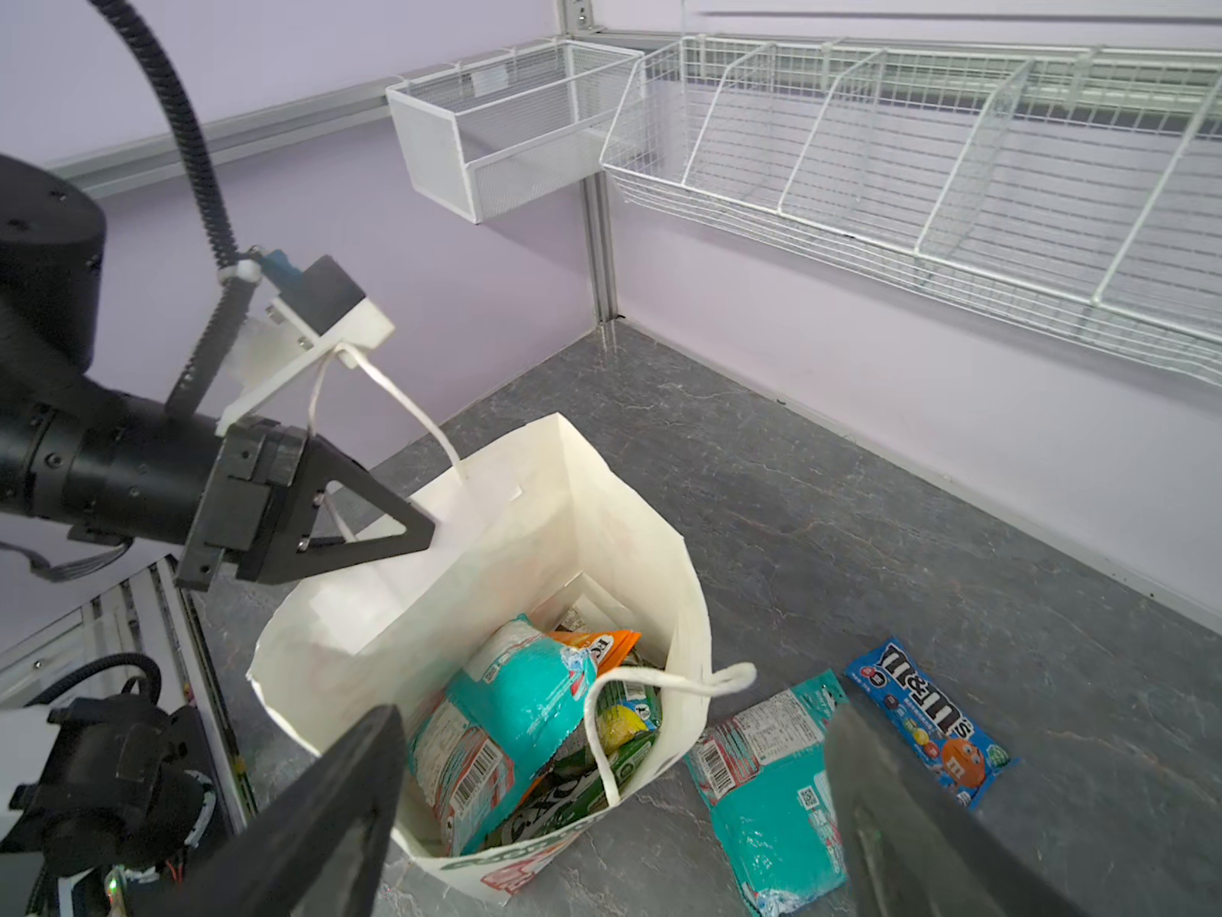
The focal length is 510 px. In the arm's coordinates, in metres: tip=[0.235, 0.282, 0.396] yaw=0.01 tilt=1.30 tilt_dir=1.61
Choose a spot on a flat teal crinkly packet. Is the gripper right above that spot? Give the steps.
Flat teal crinkly packet: at (776, 793)
Spot straight below the gripper: below the picture
Offset right in the picture ≈ 0.089 m
Offset up in the picture ≈ 0.081 m
Picture right, in the arm's axes = (cos(yaw), sin(yaw)) = (cos(0.01), sin(0.01)) = (1.000, 0.010)
Picture up, in the arm's axes = (-sin(yaw), cos(yaw)) = (-0.010, 1.000)
Move = offset right × picture right + offset up × picture up = 0.089 × (1.000, 0.010) + 0.081 × (-0.010, 1.000) = (0.088, 0.082) m
Target = tip + move = (0.235, 0.282) + (0.088, 0.082) = (0.323, 0.364) m
Length of the move = √(0.088² + 0.082²) = 0.120 m
Lined up (within 0.02 m)? 0.120 ≥ 0.02, so no
